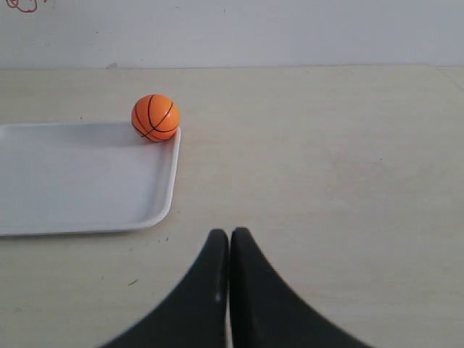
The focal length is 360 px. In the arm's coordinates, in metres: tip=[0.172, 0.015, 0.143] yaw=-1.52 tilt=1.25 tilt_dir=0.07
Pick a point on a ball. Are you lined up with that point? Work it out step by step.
Ball: pixel (156, 118)
Going straight down, the gripper lands: below the picture
Gap right in the picture ≈ -0.091 m
Gap up in the picture ≈ 0.288 m
Picture right, in the arm's axes = (cos(yaw), sin(yaw)) = (cos(-1.52), sin(-1.52)) = (0.051, -0.999)
Picture up, in the arm's axes = (-sin(yaw), cos(yaw)) = (0.999, 0.051)
Move = gap right × picture right + gap up × picture up = -0.091 × (0.051, -0.999) + 0.288 × (0.999, 0.051) = (0.283, 0.106) m
Target = tip + move = (0.172, 0.015) + (0.283, 0.106) = (0.455, 0.121) m
Distance to move = √(0.283² + 0.106²) = 0.302 m
Lined up (within 0.02 m)? 0.302 ≥ 0.02, so no
